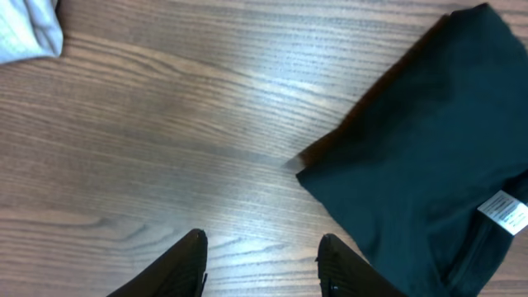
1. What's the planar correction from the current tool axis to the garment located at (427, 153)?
Right 161 millimetres, down 47 millimetres.
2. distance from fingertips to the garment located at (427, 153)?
Roughly 234 millimetres.
